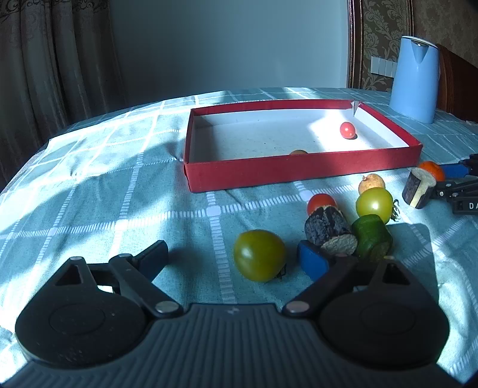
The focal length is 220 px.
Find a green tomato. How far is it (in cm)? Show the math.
Pixel: (259, 251)
Endpoints: (233, 255), (285, 255)
Span in pixels = 285 - 233 = 52 px
Real span: about 3.3 cm
Distance from the camera = focal length * real span / span in pixels = 220 * 3.3 / 52 = 14.0 cm
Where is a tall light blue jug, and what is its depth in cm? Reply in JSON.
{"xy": [414, 97], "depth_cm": 39.9}
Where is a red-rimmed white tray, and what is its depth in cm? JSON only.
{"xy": [241, 144], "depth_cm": 29.5}
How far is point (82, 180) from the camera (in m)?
0.254
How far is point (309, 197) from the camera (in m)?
0.207
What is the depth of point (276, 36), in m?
0.889
